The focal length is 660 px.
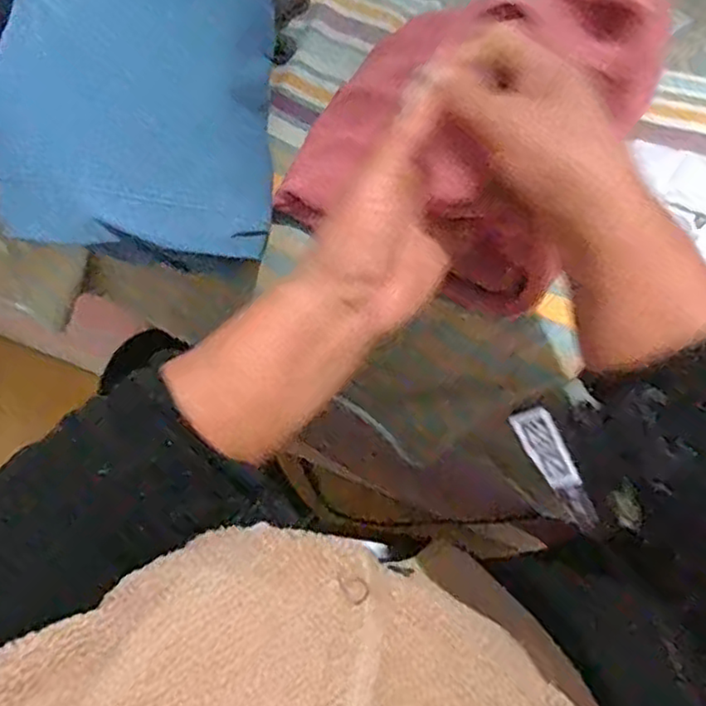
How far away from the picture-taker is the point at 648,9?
15.81 inches

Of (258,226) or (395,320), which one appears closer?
(395,320)

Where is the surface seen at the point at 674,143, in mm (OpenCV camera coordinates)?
(243, -163, 507)

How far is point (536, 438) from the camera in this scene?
353 millimetres

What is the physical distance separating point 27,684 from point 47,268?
0.535m

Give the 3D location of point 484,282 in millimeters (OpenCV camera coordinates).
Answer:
(81, -47, 417)

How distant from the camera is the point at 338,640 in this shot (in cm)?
31.6

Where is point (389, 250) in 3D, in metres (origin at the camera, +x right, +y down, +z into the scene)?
(0.018, -0.054, 0.337)

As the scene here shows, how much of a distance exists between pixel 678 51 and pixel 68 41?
1.645ft

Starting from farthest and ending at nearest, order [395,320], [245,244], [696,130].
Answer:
[696,130] → [245,244] → [395,320]

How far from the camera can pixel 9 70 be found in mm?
428

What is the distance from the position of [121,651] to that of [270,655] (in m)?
0.068

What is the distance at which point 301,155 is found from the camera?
18.48 inches

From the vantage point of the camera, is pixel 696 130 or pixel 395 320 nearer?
pixel 395 320

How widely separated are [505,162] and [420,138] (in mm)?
43

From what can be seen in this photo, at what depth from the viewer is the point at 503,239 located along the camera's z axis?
1.287ft

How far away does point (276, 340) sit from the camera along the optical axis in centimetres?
34.3

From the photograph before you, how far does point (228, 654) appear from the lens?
27.4cm

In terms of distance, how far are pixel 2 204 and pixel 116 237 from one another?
0.095m

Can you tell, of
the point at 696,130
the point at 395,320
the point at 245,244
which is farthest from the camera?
the point at 696,130

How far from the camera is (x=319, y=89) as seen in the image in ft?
1.805

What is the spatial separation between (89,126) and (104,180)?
0.043 m

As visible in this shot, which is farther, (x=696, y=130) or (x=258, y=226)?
(x=696, y=130)
